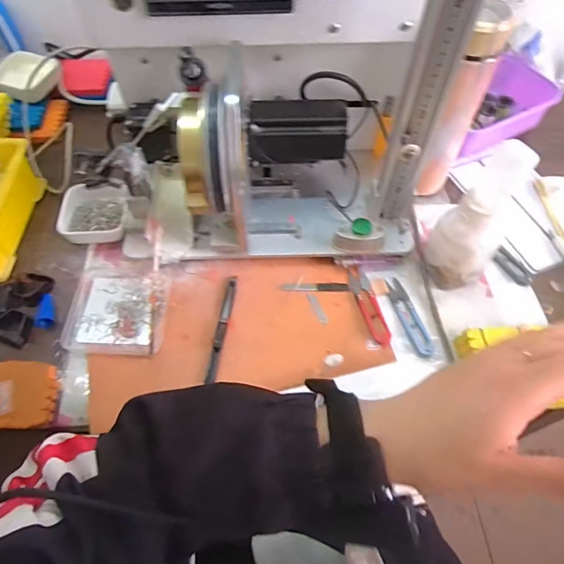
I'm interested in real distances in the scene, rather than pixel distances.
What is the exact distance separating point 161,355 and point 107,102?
433 millimetres

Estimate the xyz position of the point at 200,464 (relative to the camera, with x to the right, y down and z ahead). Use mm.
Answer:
(-50, 111, 266)

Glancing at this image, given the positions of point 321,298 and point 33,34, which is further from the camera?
point 33,34

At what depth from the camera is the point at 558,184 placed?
23.63 inches

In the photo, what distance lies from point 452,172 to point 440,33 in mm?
261

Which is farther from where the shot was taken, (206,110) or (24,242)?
(24,242)

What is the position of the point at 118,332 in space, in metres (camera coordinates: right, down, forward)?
(-0.182, 0.057, 0.486)

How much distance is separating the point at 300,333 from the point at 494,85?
1.598 feet

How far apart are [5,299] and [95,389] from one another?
0.16 m

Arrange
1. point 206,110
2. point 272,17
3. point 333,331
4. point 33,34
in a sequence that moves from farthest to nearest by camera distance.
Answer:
point 33,34
point 333,331
point 272,17
point 206,110

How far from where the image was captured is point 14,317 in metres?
0.48

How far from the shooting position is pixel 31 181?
22.77 inches

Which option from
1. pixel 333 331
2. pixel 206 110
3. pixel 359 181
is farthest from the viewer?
pixel 359 181

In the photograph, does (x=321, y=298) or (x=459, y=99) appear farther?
(x=321, y=298)

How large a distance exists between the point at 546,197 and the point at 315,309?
0.35 m

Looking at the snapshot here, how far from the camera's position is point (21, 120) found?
65.6 centimetres

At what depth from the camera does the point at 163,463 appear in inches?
10.36

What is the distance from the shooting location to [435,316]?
1.658 feet

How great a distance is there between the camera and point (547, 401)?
0.789ft

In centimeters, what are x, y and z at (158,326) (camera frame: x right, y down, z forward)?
(-13.8, 5.0, 48.9)

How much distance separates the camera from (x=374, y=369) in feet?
1.52

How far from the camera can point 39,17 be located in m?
0.73

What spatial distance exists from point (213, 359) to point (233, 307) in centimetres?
6.7
